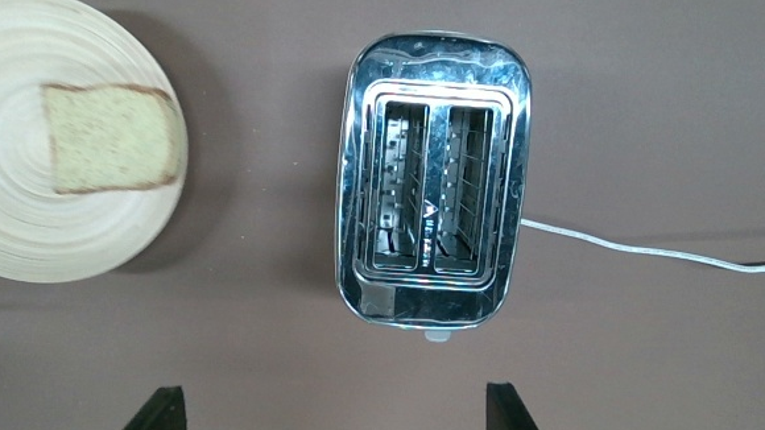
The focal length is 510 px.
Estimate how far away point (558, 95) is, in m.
0.584
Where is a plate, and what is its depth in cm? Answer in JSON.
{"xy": [16, 40], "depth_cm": 53.7}
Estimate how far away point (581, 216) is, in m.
0.606
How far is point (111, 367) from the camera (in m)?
0.641
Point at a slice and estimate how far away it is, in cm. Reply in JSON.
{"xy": [116, 140], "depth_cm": 57.9}
